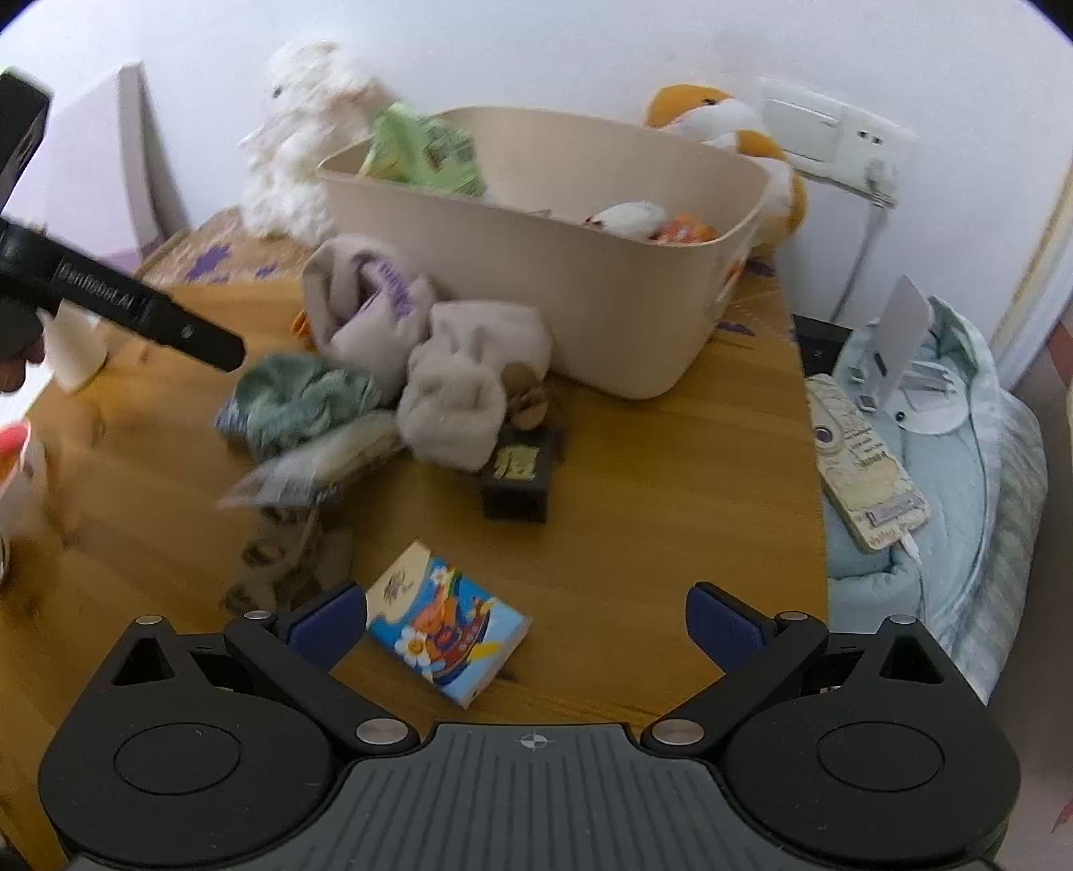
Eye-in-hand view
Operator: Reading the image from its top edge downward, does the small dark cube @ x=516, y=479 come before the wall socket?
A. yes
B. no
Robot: B.
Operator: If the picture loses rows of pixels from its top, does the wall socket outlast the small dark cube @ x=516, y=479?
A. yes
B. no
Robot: B.
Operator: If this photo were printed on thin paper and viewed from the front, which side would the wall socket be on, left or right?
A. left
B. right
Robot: B.
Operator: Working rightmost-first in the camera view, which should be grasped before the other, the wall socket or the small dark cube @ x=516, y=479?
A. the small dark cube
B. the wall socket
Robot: B.
